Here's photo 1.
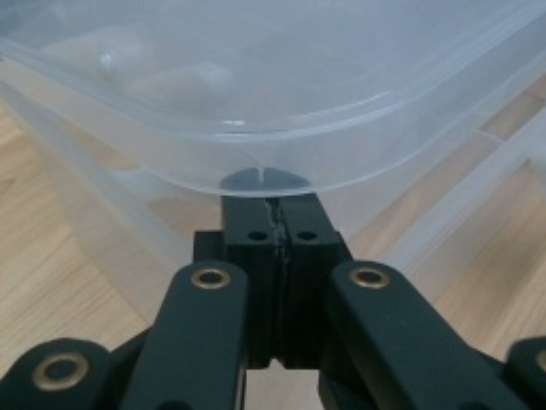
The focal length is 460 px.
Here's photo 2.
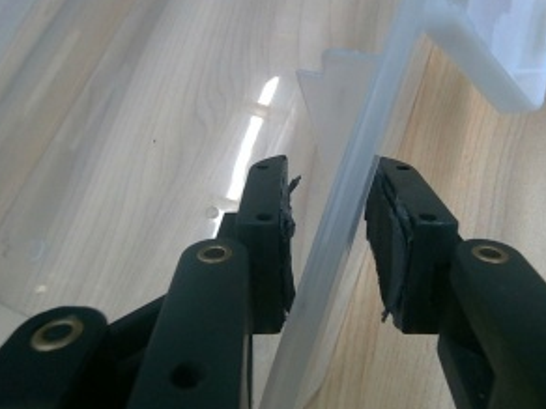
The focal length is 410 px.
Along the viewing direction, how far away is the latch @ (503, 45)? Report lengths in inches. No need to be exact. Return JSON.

{"value_in": 4}

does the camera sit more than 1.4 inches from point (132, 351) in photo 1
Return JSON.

{"value": true}

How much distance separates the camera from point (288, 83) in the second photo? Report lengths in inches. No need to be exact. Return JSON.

{"value_in": 8}

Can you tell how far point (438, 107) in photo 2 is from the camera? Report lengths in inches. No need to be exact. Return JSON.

{"value_in": 7}

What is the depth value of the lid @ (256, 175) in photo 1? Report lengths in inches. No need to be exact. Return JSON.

{"value_in": 4}

